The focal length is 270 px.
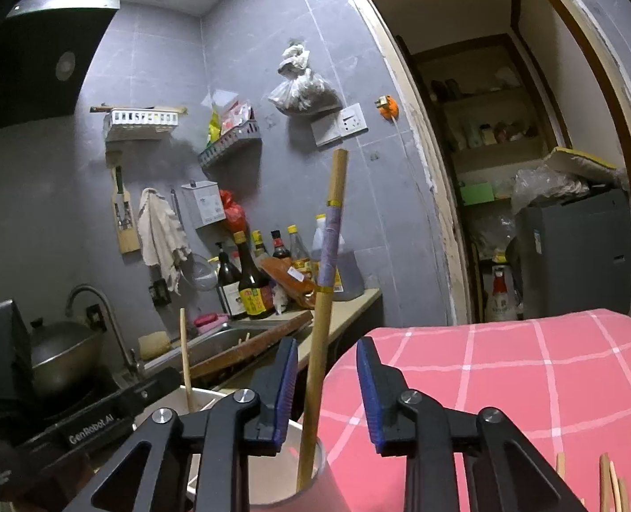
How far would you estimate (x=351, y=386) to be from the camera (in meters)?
0.317

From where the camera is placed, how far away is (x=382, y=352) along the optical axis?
0.391 metres

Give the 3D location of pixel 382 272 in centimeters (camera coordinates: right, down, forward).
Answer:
(19.5, 4.7, 78.6)

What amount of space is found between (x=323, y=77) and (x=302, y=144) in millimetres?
240

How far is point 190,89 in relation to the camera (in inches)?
37.03

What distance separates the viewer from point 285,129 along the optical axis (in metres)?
0.855

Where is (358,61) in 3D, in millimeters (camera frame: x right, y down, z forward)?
(125, -594, 667)

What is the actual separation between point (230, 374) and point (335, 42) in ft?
3.157

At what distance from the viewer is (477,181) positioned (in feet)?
5.386

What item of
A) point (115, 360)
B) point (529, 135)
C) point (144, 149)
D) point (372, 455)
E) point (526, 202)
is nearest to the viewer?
point (372, 455)

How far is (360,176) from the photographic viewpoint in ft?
2.486

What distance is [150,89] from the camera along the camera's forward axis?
2.565 ft

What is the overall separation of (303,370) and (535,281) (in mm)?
1160

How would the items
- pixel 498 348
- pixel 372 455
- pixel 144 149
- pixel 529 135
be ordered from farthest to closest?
1. pixel 529 135
2. pixel 144 149
3. pixel 498 348
4. pixel 372 455

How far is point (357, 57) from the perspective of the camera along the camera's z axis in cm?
66.5

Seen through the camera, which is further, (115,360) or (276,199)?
(276,199)

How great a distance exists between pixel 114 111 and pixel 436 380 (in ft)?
3.262

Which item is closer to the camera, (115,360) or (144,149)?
(115,360)

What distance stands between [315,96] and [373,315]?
2.254ft

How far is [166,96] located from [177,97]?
0.057 meters

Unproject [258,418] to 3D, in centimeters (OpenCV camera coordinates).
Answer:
(-1.8, 4.8, 7.0)

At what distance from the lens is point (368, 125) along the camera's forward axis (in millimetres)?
706
